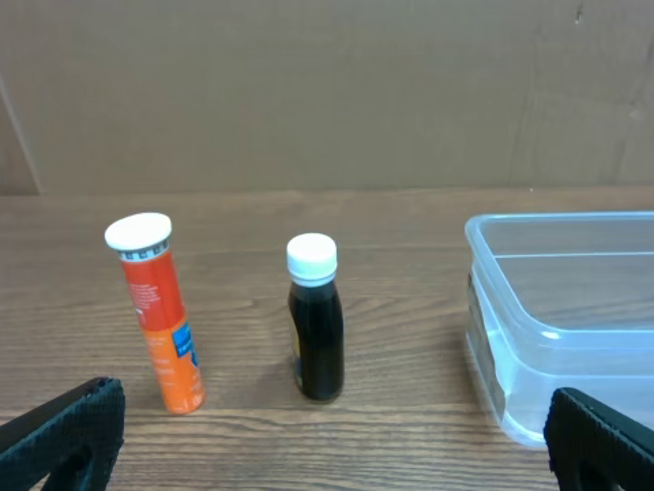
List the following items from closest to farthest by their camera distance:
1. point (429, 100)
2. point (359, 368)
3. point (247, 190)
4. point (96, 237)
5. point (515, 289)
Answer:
point (359, 368)
point (515, 289)
point (96, 237)
point (429, 100)
point (247, 190)

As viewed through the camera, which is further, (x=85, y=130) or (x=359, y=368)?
(x=85, y=130)

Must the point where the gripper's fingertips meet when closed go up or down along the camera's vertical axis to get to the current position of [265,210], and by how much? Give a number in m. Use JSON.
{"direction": "up", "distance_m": 0.078}

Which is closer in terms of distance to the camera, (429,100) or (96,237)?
(96,237)

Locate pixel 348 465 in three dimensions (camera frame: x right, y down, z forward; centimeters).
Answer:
(1.2, 13.0, 26.1)

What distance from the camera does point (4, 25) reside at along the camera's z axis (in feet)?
1.701

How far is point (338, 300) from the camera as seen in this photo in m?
0.274

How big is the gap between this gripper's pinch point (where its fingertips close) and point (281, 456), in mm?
200

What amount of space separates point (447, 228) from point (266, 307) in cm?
23.5

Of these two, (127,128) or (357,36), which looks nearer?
(357,36)

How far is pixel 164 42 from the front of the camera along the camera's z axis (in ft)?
1.725

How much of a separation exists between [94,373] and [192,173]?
0.335 meters

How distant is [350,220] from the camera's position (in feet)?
1.749

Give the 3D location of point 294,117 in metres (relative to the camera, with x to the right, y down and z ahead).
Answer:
(-0.041, -0.163, 0.568)

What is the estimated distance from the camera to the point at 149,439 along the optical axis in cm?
28.2

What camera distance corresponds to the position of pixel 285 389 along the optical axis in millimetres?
313

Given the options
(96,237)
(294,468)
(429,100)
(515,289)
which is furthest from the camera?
(429,100)

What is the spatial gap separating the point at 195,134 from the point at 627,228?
0.489 meters

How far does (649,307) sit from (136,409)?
16.46 inches

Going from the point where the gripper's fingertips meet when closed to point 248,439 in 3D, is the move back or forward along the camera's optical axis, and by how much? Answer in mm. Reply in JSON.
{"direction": "forward", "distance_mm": 184}

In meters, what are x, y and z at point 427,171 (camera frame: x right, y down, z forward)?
(0.136, -0.101, 0.602)

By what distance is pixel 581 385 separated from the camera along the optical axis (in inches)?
9.23

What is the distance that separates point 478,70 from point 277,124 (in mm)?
259

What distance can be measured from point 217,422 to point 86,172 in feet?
1.512

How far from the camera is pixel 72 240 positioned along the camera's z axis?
0.514 meters

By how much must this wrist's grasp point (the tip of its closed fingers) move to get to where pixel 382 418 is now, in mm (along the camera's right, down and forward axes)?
(36, 79, 194)

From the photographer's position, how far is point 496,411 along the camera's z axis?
28.6cm
